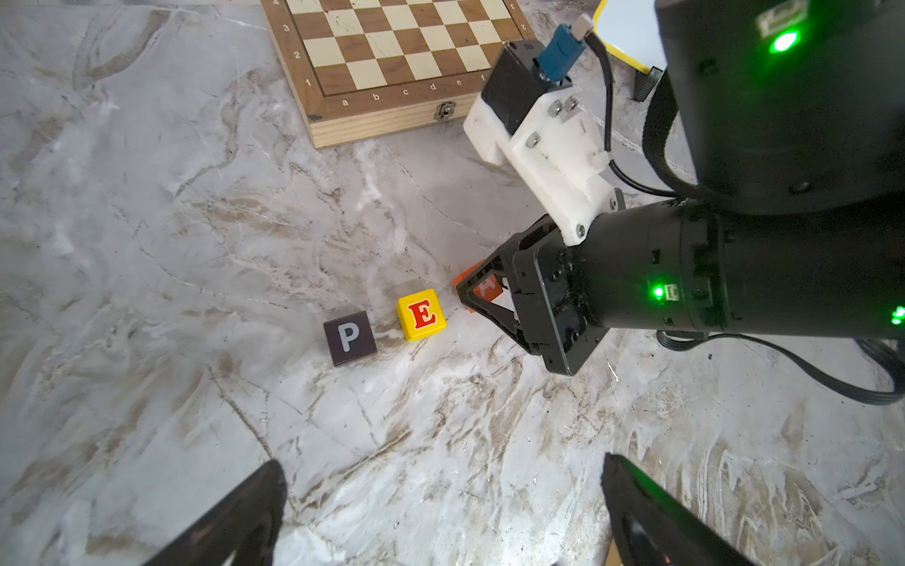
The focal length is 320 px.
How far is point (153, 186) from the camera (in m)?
0.226
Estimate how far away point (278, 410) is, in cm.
20.9
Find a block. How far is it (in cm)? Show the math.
Pixel: (422, 319)
Edges: (400, 322), (441, 308)
Size in pixels = √((441 - 400)² + (322 - 308)²) = 43 px
Physical size ≈ 3.1 cm
Depth = focal length × physical size / size in pixels = 320 × 3.1 / 43 = 23.1 cm
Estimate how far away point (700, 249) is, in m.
0.119
